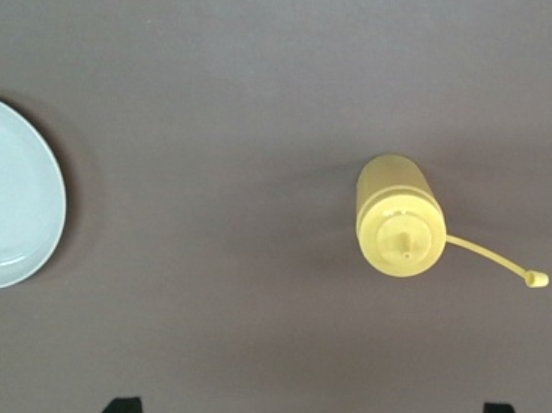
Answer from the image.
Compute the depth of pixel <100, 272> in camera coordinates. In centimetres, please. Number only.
61.8
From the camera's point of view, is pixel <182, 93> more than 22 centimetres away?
Yes
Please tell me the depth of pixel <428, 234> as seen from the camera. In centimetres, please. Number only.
38.3
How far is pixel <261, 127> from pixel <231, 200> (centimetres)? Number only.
7.9
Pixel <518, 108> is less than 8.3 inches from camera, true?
No
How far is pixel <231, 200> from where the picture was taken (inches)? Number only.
22.8
